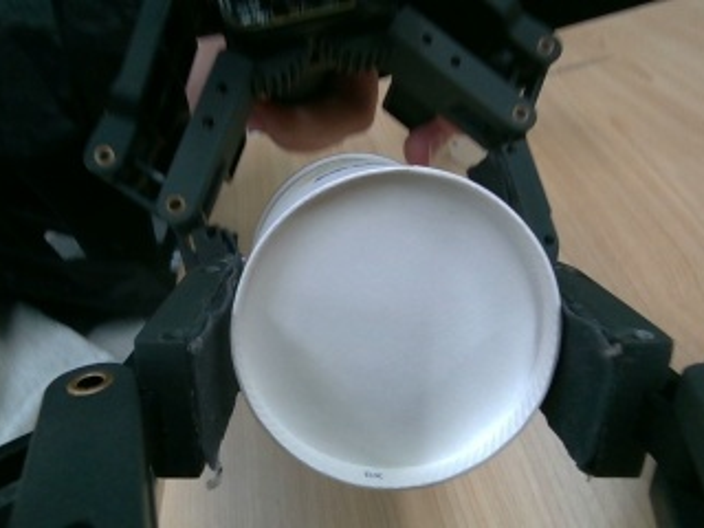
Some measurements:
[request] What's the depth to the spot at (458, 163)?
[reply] 367mm
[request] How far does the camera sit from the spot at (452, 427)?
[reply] 86mm
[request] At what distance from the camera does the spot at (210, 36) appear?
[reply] 142mm
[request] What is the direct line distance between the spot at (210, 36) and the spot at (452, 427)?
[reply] 128mm
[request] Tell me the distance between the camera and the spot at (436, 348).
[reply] 84mm
